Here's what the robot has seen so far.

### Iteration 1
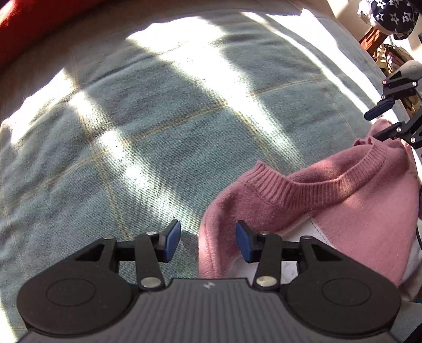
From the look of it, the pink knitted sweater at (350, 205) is 17.0 cm from the camera.
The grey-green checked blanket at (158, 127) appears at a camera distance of 19.0 cm.
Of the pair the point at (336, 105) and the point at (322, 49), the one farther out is the point at (322, 49).
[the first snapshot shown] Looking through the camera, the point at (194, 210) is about 17.5 cm away.

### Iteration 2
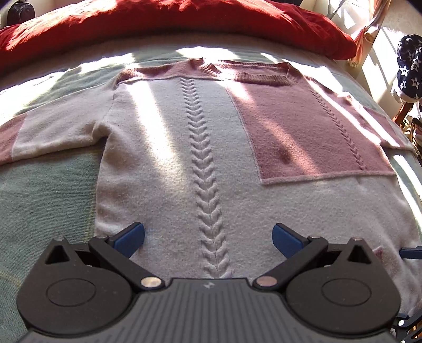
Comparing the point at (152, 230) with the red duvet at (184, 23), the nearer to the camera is the point at (152, 230).
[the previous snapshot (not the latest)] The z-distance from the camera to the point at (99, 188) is 16.8 cm.
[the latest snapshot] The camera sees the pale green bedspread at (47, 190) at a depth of 15.6 cm.

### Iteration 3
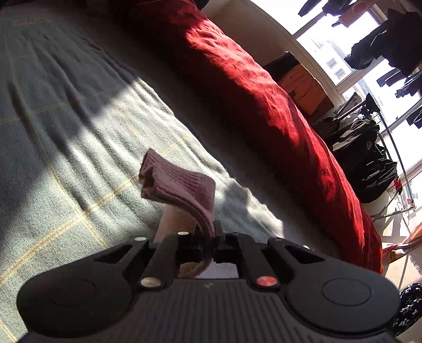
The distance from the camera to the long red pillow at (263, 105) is 50.2 cm.
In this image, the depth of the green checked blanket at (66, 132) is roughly 20.0 cm.

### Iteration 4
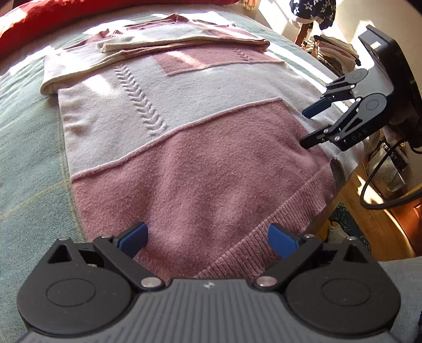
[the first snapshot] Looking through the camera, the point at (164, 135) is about 18.9 cm away.
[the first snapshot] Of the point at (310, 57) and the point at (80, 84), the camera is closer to the point at (80, 84).

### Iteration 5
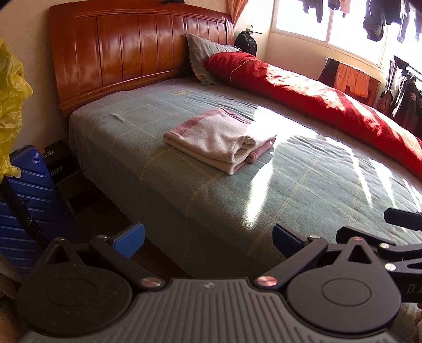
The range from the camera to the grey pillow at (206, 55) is 108.2 cm.
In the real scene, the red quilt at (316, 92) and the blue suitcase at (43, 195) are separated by 126.6 cm, point to point.
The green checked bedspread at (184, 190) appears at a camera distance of 40.2 cm.
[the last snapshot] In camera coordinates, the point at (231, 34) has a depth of 135.7 cm.
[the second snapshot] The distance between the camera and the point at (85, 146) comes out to 19.3 cm.
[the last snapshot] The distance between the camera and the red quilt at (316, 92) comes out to 83.9 cm.
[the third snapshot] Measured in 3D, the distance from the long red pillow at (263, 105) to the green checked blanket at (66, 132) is 47.4 cm.
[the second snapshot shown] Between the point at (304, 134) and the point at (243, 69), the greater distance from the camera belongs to the point at (243, 69).
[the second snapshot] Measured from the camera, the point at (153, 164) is 18.0 cm away.
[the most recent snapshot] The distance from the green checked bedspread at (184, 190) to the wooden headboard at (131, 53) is 87.1 cm.
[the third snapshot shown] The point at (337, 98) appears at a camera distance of 174.8 cm.
